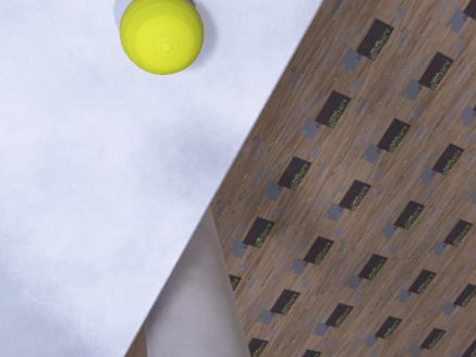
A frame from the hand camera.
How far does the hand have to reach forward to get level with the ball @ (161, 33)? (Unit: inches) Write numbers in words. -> seven inches
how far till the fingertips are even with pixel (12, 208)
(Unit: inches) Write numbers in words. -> seven inches
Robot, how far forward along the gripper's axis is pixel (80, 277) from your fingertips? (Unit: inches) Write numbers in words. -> eight inches
